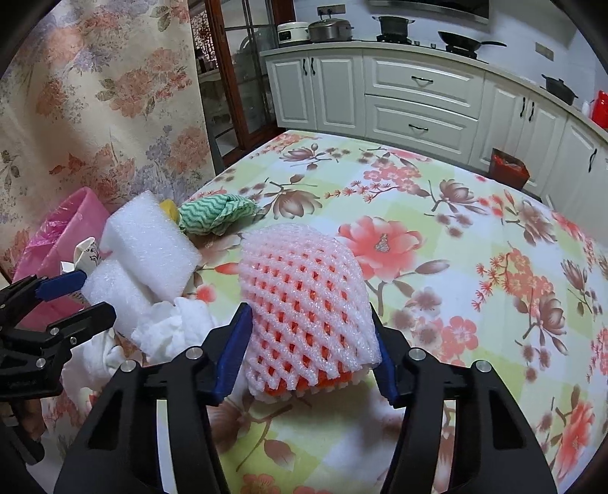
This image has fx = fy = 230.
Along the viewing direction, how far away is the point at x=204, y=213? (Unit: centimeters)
20.5 centimeters
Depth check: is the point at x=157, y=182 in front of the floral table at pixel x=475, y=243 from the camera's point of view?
no
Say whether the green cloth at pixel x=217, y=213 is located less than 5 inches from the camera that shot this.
no
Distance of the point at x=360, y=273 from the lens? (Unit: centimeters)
12.3 centimeters
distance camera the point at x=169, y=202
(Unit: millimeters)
230 millimeters
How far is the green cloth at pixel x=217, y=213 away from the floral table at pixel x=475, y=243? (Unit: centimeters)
24.9 centimeters
